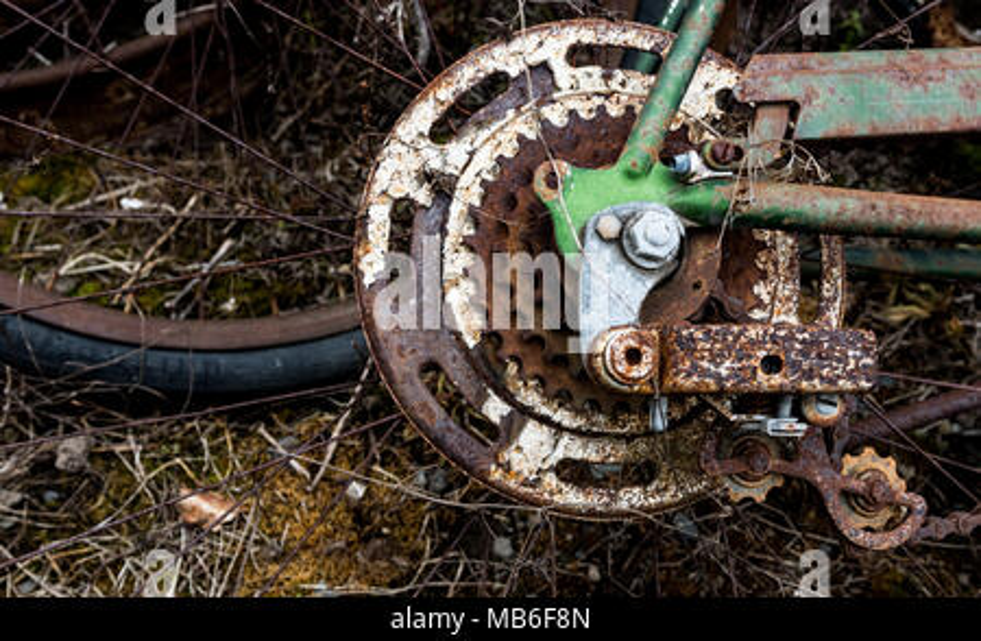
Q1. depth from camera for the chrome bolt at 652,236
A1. 54.9 cm

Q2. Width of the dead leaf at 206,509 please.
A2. 1.6 cm

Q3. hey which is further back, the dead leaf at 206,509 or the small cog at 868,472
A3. The dead leaf

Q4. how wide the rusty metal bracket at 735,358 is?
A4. 2.4 cm

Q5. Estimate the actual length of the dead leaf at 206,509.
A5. 2.8 cm

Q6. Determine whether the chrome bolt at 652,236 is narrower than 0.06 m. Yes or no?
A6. Yes

